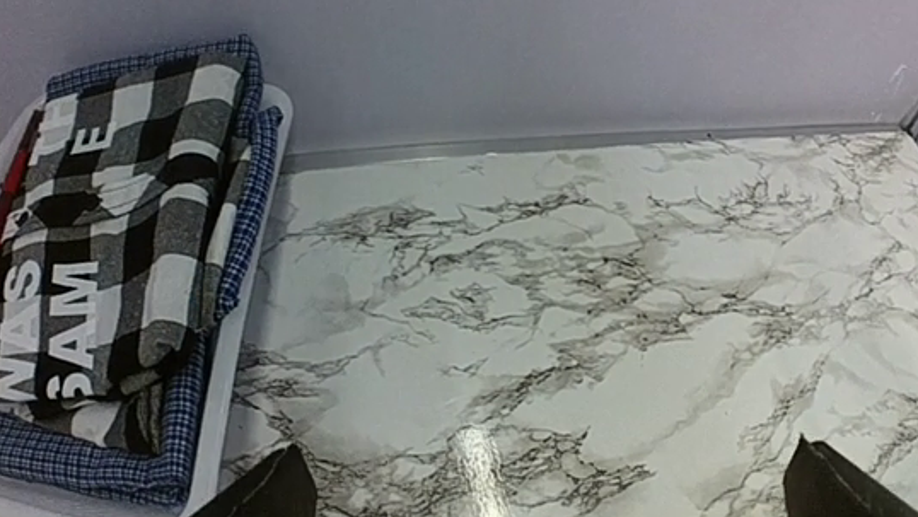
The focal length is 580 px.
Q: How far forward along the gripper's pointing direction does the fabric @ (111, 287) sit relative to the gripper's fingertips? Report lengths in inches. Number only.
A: 6.6
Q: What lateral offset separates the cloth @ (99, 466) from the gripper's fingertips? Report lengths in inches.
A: left 10.3
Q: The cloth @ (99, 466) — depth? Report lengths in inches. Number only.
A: 9.5
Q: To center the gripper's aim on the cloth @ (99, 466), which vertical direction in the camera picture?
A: down
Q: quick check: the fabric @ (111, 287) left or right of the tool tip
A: left
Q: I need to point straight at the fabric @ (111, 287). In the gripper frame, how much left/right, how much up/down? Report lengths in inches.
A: left 10.5 / down 3.3
